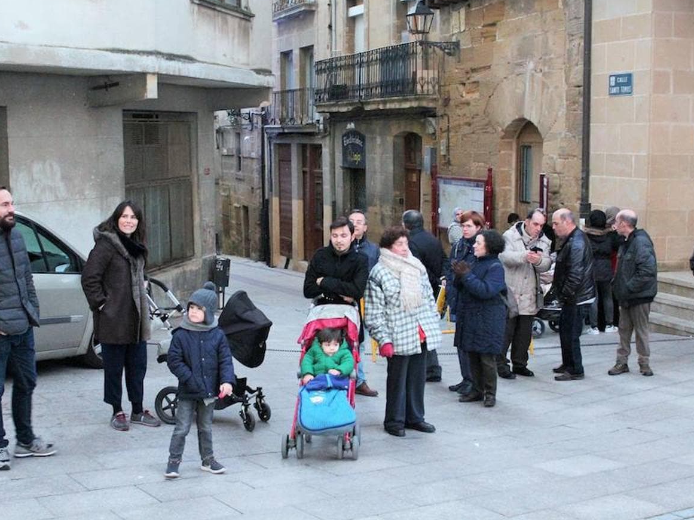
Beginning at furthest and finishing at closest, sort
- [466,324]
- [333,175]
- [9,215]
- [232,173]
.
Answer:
[232,173] → [333,175] → [466,324] → [9,215]

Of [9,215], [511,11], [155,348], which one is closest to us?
[9,215]

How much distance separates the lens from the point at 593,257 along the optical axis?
13.9 metres

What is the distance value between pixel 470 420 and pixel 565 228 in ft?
8.17

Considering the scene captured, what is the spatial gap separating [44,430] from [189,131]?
30.7ft

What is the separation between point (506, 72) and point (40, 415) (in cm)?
1246

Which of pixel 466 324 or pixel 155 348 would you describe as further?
pixel 155 348

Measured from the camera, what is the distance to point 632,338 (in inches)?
534

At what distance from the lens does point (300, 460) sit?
25.6ft

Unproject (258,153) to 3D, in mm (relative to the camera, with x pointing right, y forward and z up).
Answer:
(-2871, 33610, 3471)

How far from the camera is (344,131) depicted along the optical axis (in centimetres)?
2691

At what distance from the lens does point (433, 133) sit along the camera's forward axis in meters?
22.1

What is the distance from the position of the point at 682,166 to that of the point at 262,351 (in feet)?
29.3

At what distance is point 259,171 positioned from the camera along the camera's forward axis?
33.6 m

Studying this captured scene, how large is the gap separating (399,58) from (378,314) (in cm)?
1462

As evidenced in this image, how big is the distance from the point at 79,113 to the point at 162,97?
262cm

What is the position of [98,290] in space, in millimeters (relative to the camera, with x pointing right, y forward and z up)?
(-1997, 8318, -245)

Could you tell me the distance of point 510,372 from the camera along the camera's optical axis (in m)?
11.2

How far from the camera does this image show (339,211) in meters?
27.8

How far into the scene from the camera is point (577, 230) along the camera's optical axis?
10809 millimetres

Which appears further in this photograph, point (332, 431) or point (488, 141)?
point (488, 141)

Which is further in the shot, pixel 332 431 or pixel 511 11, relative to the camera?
pixel 511 11

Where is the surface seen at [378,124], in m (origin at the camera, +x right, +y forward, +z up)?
(0.76, 24.91, 3.26)
